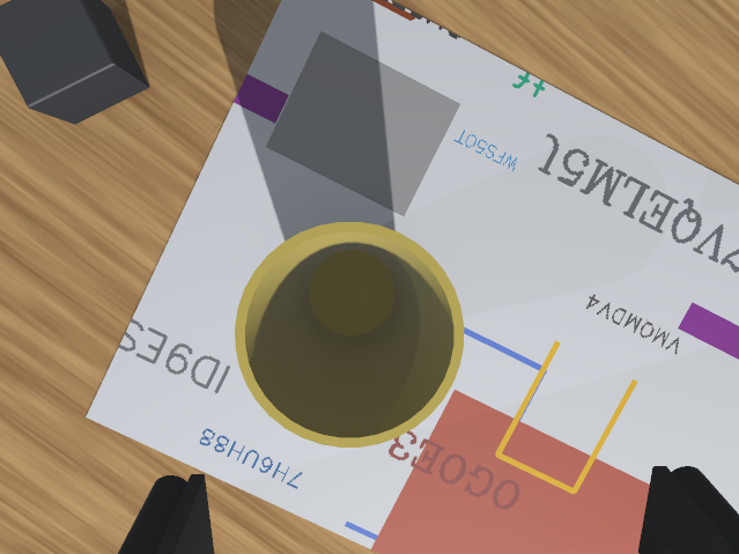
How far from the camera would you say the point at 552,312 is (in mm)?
275

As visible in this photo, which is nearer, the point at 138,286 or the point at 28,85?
the point at 28,85

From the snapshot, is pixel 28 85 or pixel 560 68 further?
pixel 560 68

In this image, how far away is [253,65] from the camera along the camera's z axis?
261mm

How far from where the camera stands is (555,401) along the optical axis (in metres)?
0.279

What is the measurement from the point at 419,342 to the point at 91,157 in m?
0.179

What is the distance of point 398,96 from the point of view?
0.864 ft

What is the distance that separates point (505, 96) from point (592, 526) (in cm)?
21.8

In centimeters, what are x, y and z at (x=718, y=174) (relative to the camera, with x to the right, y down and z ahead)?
(16.8, -5.0, 27.1)

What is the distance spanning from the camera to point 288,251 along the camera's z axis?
0.531ft

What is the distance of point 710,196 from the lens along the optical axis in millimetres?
271

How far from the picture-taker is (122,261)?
26.9 cm

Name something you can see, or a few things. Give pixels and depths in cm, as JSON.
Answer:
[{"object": "cup", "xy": [349, 334], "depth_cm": 27.0}, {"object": "block", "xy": [65, 56], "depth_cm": 22.2}]

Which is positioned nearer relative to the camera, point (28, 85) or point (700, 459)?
point (28, 85)

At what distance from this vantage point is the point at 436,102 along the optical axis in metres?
0.264

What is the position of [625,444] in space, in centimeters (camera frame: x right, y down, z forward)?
(12.8, 8.4, 28.2)

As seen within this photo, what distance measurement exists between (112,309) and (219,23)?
14.4 centimetres

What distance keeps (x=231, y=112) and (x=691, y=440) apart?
276mm
